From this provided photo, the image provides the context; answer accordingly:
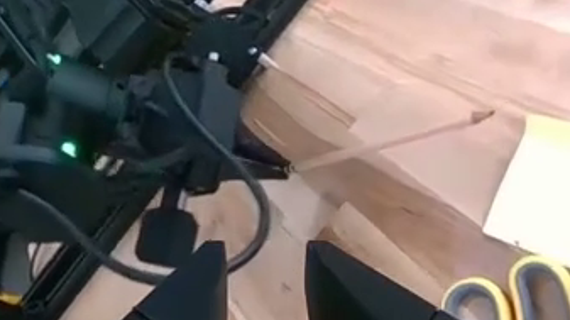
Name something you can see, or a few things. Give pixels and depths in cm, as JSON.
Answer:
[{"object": "wooden pencil", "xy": [389, 143], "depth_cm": 42.6}]

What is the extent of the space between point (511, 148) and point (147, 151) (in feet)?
0.743

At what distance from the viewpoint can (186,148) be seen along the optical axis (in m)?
0.334

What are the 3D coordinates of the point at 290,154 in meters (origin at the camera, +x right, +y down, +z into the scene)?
(0.003, -0.004, 0.490)

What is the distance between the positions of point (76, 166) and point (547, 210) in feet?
0.861

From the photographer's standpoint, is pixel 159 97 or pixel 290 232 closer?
pixel 159 97

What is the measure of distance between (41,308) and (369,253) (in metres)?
0.417

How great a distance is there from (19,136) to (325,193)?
244mm

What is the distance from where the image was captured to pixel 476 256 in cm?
34.4

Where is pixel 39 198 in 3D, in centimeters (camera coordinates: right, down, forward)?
(-13.3, 2.1, 28.4)

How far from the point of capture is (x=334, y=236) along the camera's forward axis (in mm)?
418

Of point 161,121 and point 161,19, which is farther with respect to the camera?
point 161,19

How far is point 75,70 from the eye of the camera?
29.9cm

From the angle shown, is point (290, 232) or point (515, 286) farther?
point (290, 232)

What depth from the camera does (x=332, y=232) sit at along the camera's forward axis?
42.1 cm

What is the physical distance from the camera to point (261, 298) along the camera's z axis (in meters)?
0.434

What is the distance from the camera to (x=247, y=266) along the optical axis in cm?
45.9

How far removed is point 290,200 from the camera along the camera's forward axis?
46.4 cm
